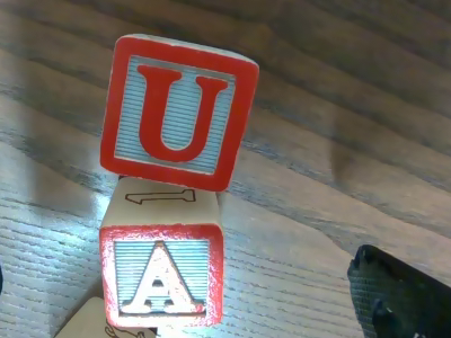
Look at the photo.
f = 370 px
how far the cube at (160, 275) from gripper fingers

About 0.6 cm.

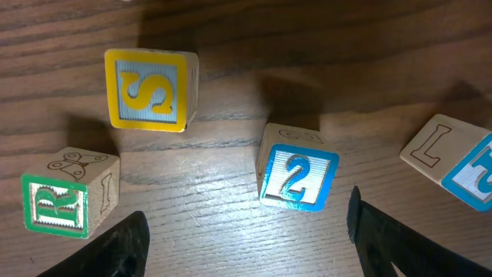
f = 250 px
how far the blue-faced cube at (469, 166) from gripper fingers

About 10.0 cm.

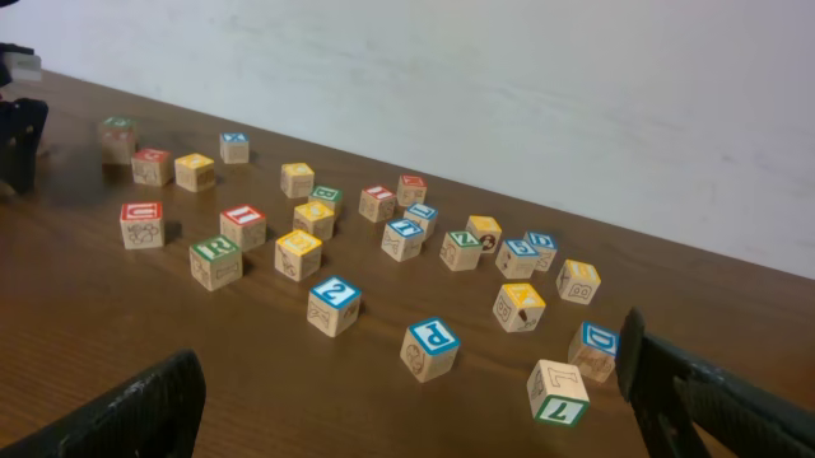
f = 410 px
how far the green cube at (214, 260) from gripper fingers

About 27.3 cm.

